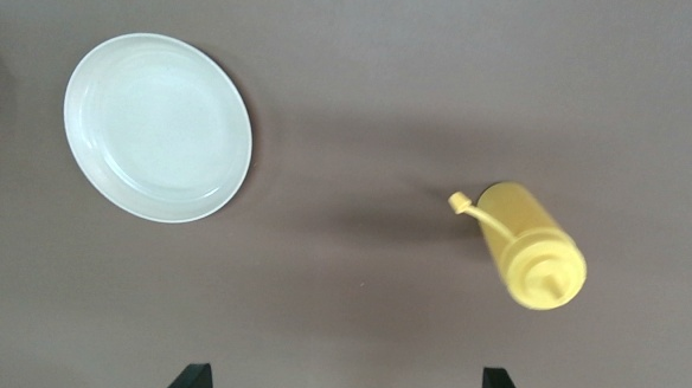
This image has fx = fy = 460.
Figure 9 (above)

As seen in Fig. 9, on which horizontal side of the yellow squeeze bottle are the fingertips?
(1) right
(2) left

(2) left

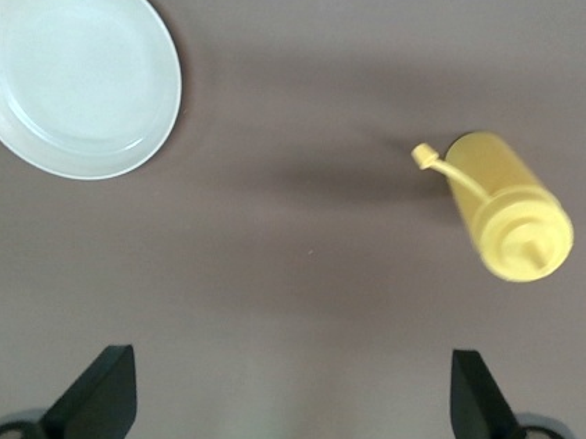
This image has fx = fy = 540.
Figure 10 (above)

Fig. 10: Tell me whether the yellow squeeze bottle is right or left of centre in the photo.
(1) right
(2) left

(1) right

